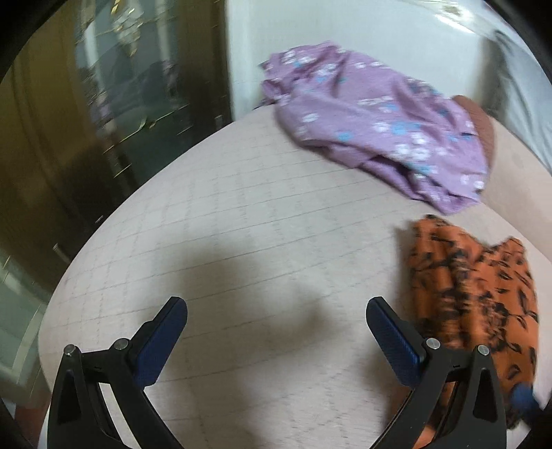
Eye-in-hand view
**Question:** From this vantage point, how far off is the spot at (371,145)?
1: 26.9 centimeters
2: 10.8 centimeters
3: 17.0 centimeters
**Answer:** 1

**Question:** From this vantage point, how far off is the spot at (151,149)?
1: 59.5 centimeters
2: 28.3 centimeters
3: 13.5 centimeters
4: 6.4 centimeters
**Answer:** 1

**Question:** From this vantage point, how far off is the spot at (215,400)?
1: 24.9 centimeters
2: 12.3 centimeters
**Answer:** 2

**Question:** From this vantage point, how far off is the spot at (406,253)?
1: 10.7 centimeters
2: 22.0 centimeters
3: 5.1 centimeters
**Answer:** 2

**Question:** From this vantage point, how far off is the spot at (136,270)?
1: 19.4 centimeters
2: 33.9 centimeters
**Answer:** 1

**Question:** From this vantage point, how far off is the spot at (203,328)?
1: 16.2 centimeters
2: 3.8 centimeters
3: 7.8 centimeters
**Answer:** 1

